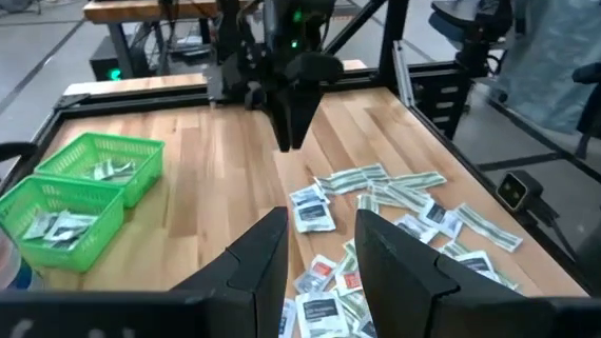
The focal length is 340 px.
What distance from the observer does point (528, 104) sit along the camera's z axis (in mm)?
2661

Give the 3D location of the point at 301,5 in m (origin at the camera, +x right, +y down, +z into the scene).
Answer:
(0.001, -0.190, 0.395)

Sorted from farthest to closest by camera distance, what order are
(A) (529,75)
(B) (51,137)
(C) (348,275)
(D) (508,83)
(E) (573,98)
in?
(D) (508,83) → (A) (529,75) → (E) (573,98) → (B) (51,137) → (C) (348,275)

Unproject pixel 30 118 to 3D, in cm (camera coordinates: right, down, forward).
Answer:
(-196.2, -36.7, 243.5)

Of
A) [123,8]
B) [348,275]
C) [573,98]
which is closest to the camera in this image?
[348,275]

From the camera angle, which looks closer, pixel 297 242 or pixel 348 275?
pixel 348 275

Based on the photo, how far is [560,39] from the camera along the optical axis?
90.77 inches

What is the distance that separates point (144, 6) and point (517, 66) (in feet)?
8.71

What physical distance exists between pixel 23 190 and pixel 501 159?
2.46 m

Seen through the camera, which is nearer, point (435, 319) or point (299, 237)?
point (435, 319)

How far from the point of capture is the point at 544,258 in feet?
1.46

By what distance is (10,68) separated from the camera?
10.289ft

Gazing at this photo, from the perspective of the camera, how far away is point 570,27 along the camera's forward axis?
2.22 meters

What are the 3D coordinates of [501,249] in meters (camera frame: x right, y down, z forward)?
(0.268, 0.107, 0.456)

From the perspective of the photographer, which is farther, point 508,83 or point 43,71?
point 43,71

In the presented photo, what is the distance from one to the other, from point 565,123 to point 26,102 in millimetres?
4063

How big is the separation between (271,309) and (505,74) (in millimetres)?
3289

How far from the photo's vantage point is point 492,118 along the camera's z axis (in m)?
2.69

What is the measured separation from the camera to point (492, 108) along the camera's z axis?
2818 millimetres

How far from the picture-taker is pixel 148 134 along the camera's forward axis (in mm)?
679

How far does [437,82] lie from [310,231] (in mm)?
604

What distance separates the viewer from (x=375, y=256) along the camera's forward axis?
0.285ft

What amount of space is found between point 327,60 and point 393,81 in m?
0.49
